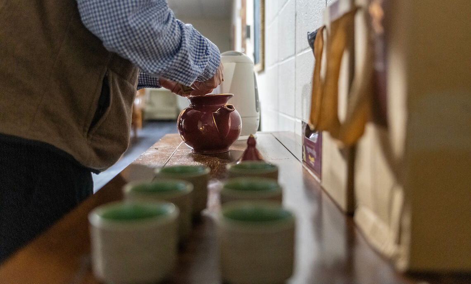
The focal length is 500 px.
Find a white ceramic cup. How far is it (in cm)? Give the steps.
Location: (165, 194)
Opposite edges: (130, 182), (191, 211)
Apparent size = sqrt((191 - 130)**2 + (211 - 182)**2) = 68 px
True size ~ 8.4 cm
Distance from the camera = focal length * true size / apparent size = 500 * 8.4 / 68 = 61.8 cm
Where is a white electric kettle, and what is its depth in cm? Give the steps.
Location: (241, 89)
Opposite edges: (231, 51), (253, 134)
Apparent size = sqrt((253 - 231)**2 + (134 - 51)**2) = 86 px
True size ~ 26.8 cm
Distance from the camera = focal length * true size / apparent size = 500 * 26.8 / 86 = 155.8 cm
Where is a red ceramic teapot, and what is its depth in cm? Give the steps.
Location: (209, 124)
Opposite edges: (180, 135), (238, 112)
Apparent size = sqrt((238 - 180)**2 + (135 - 112)**2) = 62 px
True size ~ 13.7 cm
Distance from the camera = focal length * true size / apparent size = 500 * 13.7 / 62 = 110.5 cm
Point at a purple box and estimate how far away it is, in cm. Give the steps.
Location: (312, 149)
Opposite edges: (305, 121), (319, 179)
Apparent size = sqrt((319 - 305)**2 + (179 - 121)**2) = 60 px
True size ~ 10.3 cm
Distance from the camera = focal length * true size / apparent size = 500 * 10.3 / 60 = 85.8 cm
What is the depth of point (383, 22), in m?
0.595
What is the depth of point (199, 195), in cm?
68.5
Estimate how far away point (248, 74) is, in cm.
159.3
